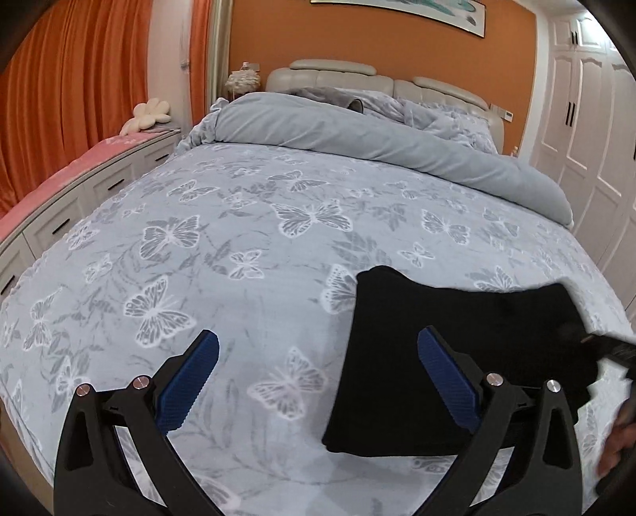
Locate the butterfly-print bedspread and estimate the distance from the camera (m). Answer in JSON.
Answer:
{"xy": [238, 237], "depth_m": 0.399}

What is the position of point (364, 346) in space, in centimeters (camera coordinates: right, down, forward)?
(5.0, 9.2, 24.3)

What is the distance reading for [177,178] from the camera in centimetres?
59.9

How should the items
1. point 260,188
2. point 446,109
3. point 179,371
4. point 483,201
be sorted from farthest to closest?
point 446,109
point 483,201
point 260,188
point 179,371

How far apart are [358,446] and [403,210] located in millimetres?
479

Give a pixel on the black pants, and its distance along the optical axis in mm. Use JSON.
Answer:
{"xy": [391, 357], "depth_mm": 232}

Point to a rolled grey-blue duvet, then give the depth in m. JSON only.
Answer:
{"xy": [378, 134], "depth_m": 0.798}

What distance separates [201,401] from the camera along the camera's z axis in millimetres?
190

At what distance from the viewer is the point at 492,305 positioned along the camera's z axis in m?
0.30

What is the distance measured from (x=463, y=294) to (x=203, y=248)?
413mm

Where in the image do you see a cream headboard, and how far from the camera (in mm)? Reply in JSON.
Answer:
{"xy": [357, 75], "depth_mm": 1363}

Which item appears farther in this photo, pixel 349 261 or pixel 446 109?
pixel 446 109

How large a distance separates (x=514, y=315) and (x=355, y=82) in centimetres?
170.0

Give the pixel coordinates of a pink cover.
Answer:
(74, 169)

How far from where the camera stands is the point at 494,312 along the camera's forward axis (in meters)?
0.29

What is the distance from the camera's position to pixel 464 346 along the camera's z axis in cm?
24.1

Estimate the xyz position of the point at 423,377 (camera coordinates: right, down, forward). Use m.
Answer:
(0.110, 0.122, 0.212)

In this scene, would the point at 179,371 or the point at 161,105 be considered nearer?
the point at 179,371

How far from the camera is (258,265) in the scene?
0.35 m

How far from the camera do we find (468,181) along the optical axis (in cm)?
74.2

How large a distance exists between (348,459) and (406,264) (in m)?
0.30

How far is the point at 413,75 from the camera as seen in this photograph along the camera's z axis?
53.85 inches
